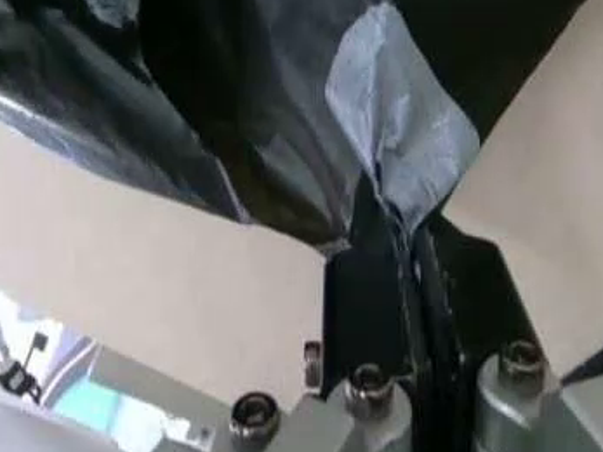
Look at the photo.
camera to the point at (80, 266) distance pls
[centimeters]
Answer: 60.8 centimeters
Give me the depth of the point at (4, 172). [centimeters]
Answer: 53.8 centimeters
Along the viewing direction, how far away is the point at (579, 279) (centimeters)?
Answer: 50.5 centimeters
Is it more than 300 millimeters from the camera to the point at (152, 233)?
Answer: yep
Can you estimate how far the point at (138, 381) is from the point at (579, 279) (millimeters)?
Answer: 780 millimeters
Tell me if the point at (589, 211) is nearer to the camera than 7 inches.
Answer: nope
